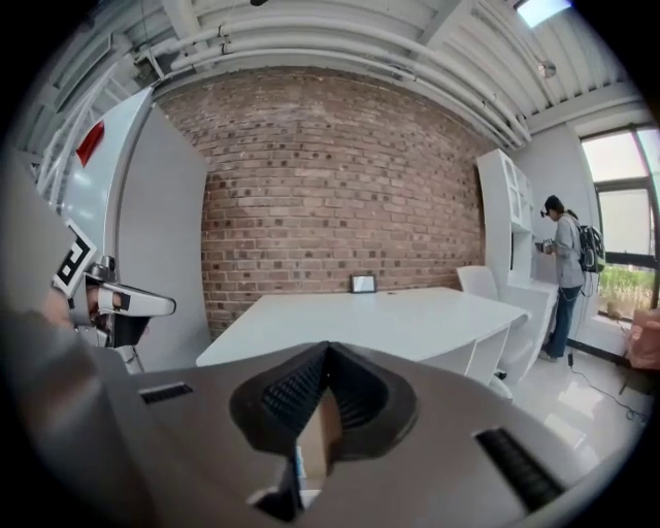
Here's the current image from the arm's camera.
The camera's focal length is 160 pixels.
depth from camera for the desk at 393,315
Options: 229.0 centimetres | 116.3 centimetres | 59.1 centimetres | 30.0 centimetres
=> 59.1 centimetres
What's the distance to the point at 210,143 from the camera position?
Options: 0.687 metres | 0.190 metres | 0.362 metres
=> 0.687 metres
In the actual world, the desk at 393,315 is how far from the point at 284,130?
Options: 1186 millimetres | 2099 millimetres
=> 1186 millimetres
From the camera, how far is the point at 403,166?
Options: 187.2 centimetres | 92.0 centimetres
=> 92.0 centimetres
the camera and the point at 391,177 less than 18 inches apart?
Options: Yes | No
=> No
